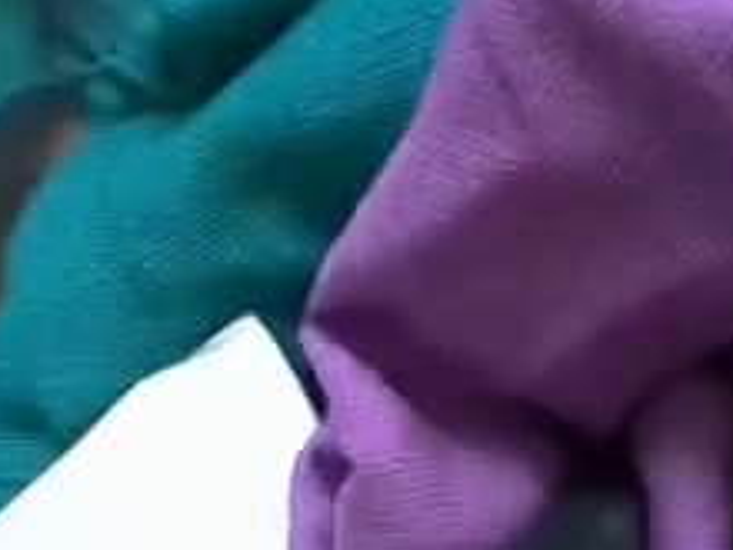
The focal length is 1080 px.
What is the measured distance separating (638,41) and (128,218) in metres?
0.062

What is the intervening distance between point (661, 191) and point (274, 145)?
0.043 metres

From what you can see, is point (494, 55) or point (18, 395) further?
point (18, 395)

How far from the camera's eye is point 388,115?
0.341 ft

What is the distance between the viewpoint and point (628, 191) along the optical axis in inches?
3.25

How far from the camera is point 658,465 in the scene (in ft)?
0.292

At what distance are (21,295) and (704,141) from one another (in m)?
0.080

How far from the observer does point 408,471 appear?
3.73 inches

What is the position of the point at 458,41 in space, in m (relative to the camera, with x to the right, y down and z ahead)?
(0.008, -0.019, 0.089)

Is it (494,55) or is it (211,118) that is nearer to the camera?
(494,55)

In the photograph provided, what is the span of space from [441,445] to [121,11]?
6.0 cm

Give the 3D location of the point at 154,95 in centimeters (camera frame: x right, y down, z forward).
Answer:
(-2.2, -1.9, 12.3)

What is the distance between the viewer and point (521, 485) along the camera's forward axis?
94 millimetres

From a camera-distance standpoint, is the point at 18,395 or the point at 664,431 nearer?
the point at 664,431

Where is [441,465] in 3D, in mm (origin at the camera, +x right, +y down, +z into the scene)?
(7, 17, 95)

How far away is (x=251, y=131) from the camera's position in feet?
0.366

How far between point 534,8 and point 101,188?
0.058 m

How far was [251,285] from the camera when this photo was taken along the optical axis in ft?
0.385

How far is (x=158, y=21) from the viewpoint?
0.120 m

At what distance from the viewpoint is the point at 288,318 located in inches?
4.66

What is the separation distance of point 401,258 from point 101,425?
1.95 inches
